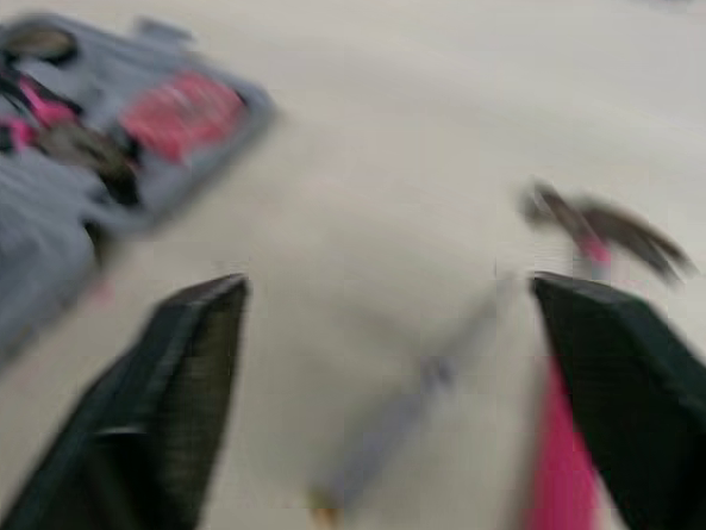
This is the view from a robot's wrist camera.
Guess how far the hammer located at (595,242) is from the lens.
The depth of the hammer located at (595,242) is 23.8 cm.
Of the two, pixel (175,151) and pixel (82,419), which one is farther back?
From the camera's viewpoint, the farther of pixel (175,151) and pixel (82,419) is pixel (175,151).
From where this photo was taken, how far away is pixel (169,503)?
Judging by eye, pixel (169,503) is 6.3 cm from the camera.
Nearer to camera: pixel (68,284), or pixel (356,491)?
Looking at pixel (68,284) and pixel (356,491), what sits nearer the lens is pixel (356,491).
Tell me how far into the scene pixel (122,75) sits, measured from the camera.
Seen from the camera, pixel (122,75) lies at a depth of 28.9 cm.
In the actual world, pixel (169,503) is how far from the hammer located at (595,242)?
Between pixel (169,503) and the hammer located at (595,242), the distance is 23.4 cm.
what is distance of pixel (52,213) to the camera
The camera sees pixel (52,213) at a depth of 20.8 cm.
